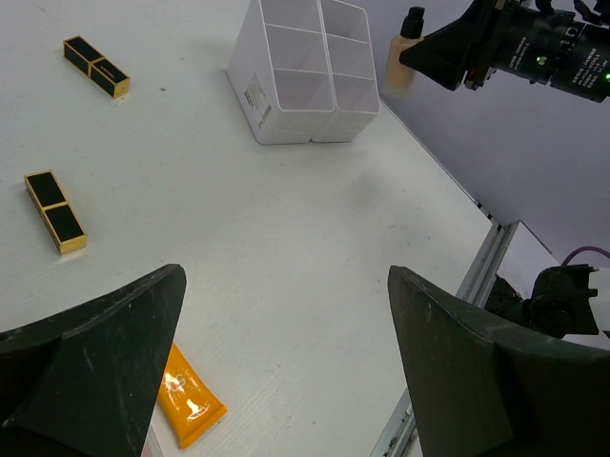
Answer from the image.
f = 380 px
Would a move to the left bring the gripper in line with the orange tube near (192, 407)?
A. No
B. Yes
B. Yes
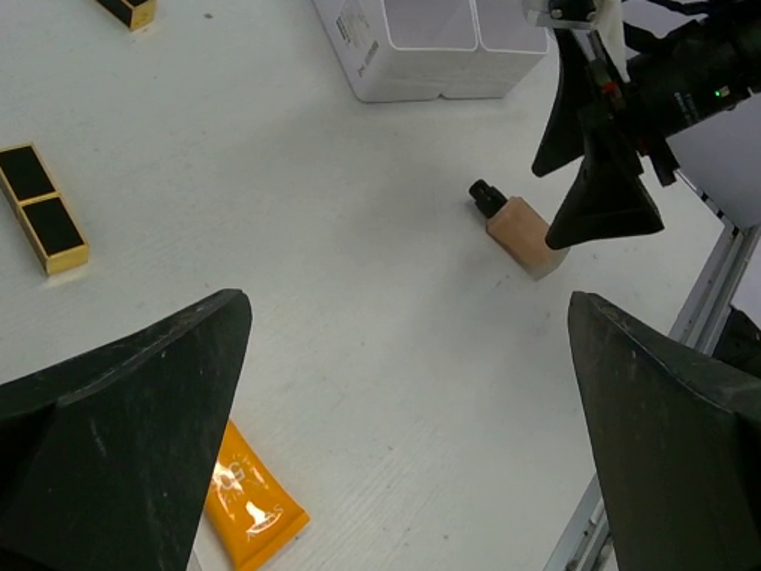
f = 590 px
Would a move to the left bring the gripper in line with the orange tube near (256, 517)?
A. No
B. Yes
B. Yes
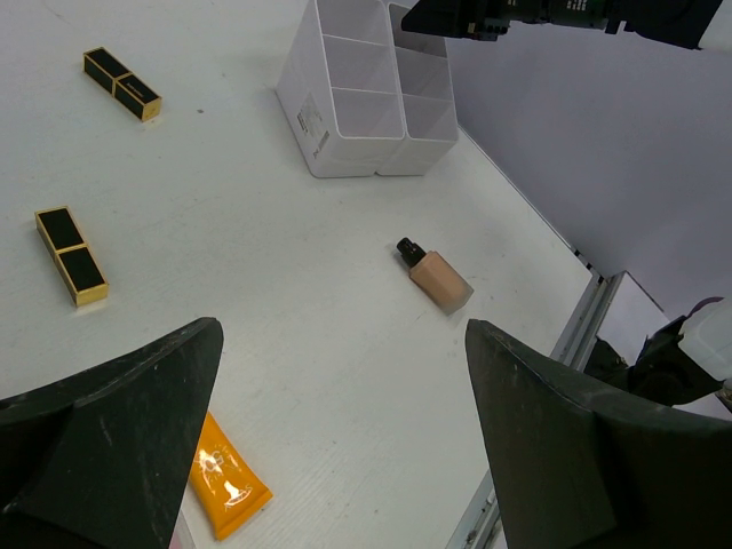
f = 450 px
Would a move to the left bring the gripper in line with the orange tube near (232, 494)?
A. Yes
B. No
A. Yes
